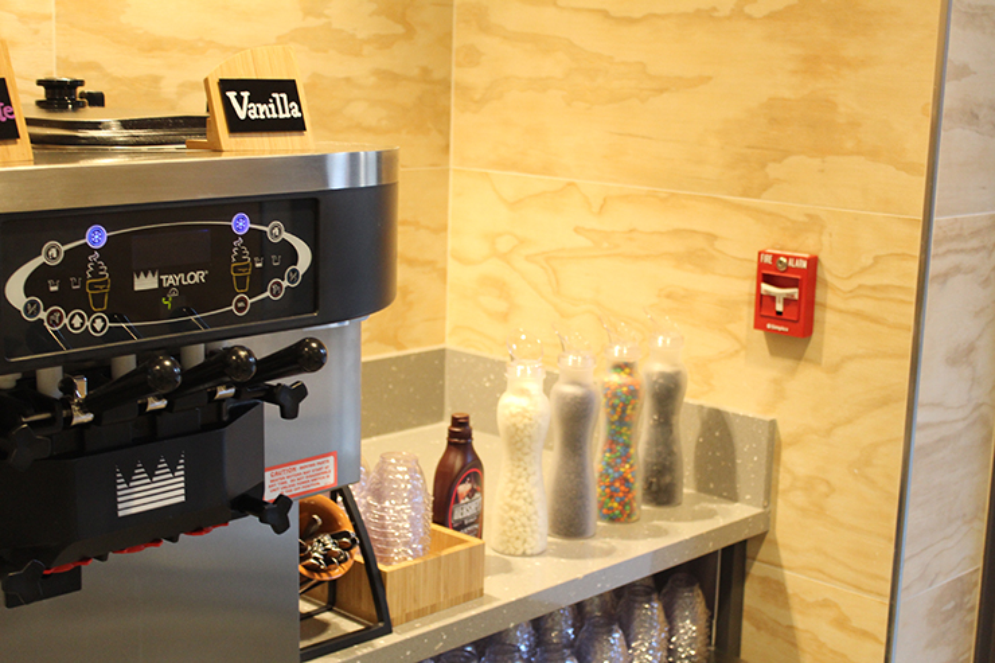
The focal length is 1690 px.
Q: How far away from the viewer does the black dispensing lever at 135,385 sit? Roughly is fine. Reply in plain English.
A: Depth: 5 ft.
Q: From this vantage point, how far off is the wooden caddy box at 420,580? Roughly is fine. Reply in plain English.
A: About 7 ft.
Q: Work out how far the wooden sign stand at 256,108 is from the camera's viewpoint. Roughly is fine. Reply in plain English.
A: That's 6 ft.
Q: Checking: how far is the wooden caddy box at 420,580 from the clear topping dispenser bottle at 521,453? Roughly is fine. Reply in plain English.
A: The distance is about 1 ft.
